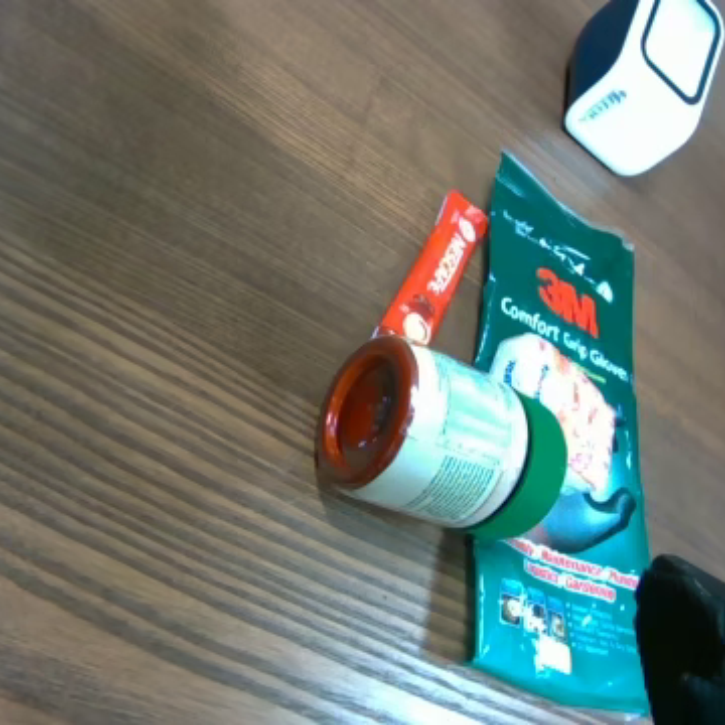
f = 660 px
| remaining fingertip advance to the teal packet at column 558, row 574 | 17.1 centimeters |
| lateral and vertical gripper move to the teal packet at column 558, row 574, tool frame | 12.5 centimeters right / 16.1 centimeters down |
